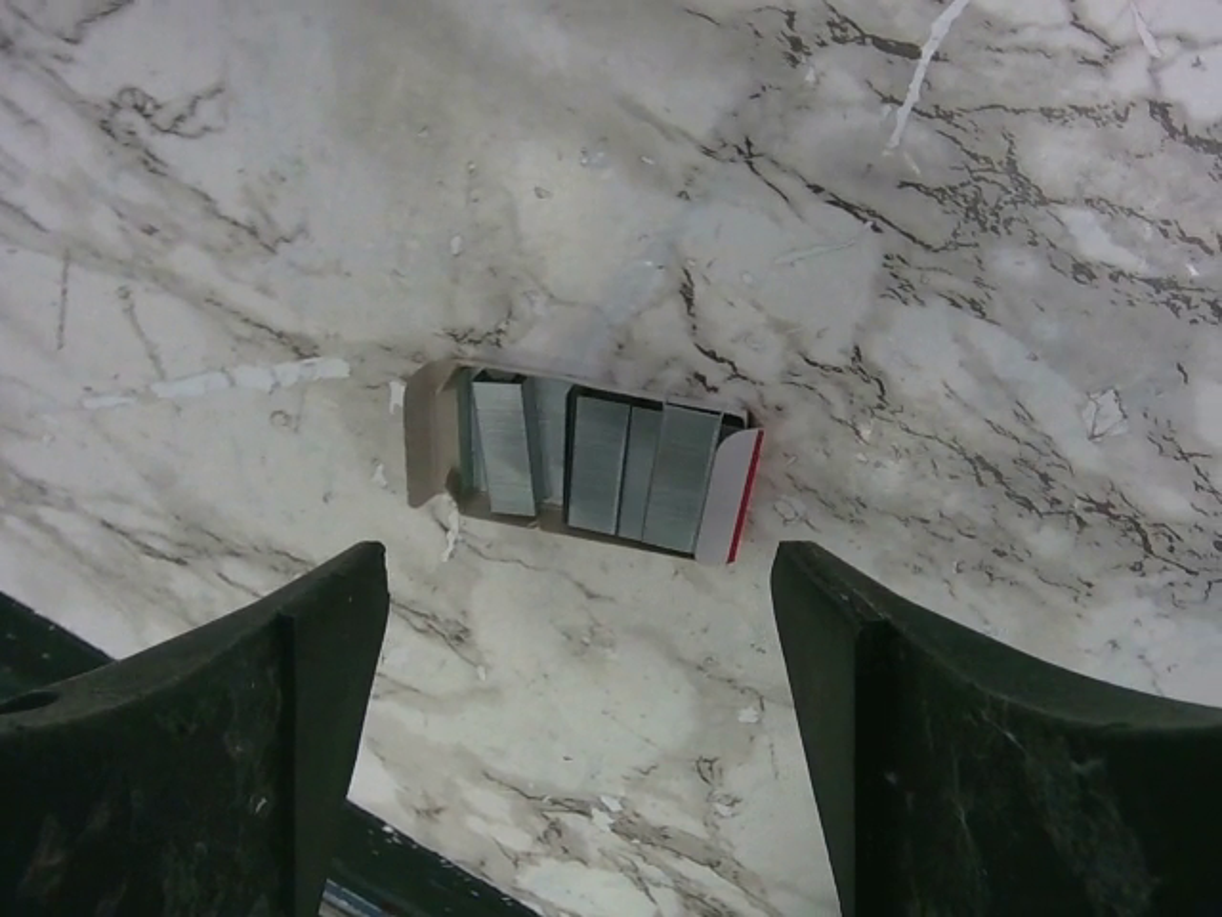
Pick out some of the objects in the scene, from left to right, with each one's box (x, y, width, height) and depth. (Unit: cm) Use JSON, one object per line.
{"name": "open cardboard box", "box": [403, 359, 359, 205], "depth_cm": 18.1}
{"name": "silver metal block", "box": [472, 378, 66, 140], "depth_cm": 18.1}
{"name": "silver metal block", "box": [527, 378, 46, 128], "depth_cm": 18.0}
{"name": "silver metal block", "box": [565, 395, 65, 140], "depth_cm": 17.3}
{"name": "silver metal block", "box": [617, 407, 46, 134], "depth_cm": 17.1}
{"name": "silver metal block", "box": [642, 405, 80, 149], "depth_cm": 16.4}

